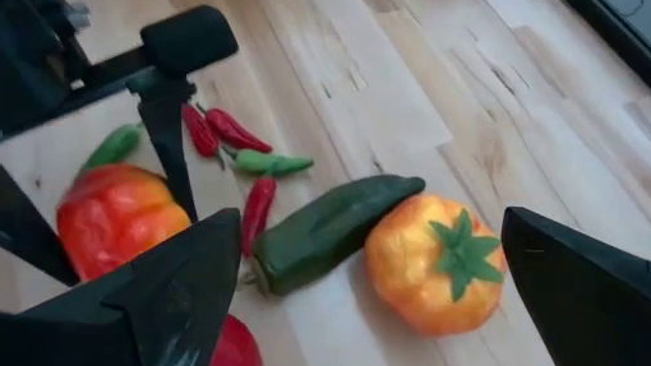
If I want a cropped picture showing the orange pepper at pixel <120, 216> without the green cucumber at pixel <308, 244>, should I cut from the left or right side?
Right
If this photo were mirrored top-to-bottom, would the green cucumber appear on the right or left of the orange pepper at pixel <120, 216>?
Right
